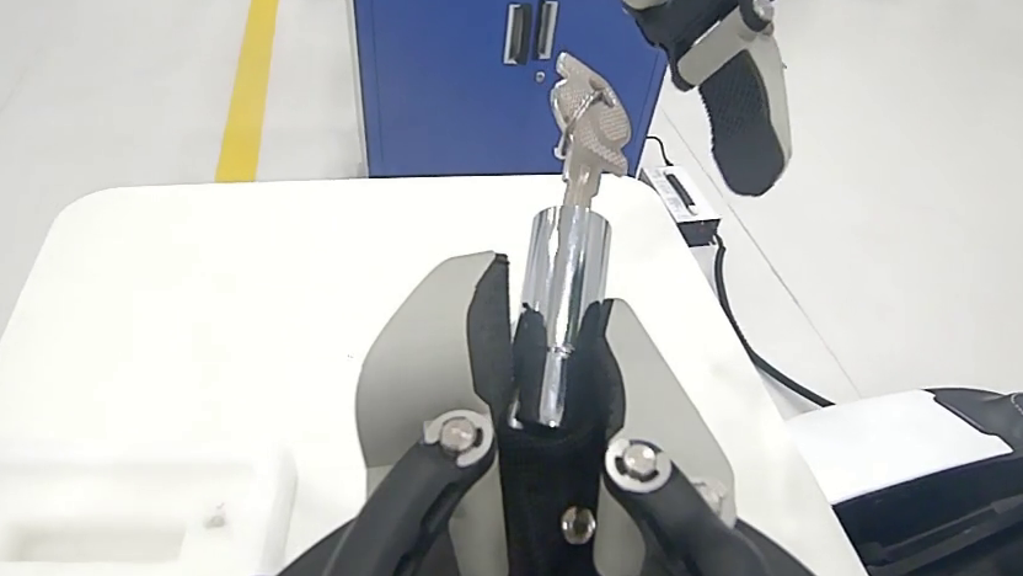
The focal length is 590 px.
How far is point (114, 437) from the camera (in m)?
0.391
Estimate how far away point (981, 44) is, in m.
3.167
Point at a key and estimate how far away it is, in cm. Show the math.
Position in the image: (588, 111)
Endpoints: (561, 131), (630, 125)
Apparent size = √((630 − 561)² + (131 − 125)²) = 69 px
Physical size ≈ 1.8 cm
Depth = focal length × physical size / apparent size = 590 × 1.8 / 69 = 15.4 cm
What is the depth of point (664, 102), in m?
2.204
